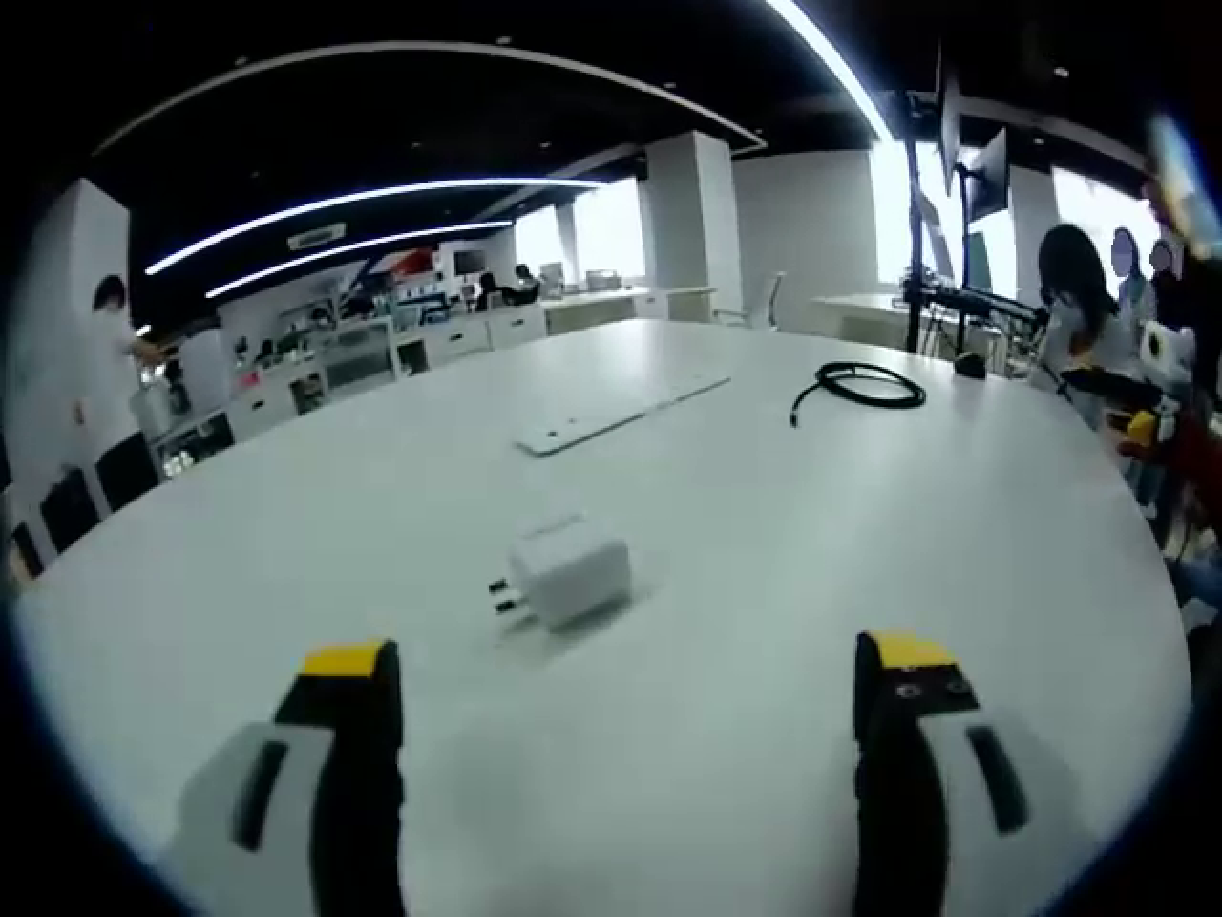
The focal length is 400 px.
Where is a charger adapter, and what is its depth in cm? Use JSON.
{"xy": [566, 570], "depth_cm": 16.2}
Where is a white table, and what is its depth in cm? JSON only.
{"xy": [802, 631], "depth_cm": 15.4}
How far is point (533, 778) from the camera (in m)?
0.105
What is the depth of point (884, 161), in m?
2.877
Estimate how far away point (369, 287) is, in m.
4.483
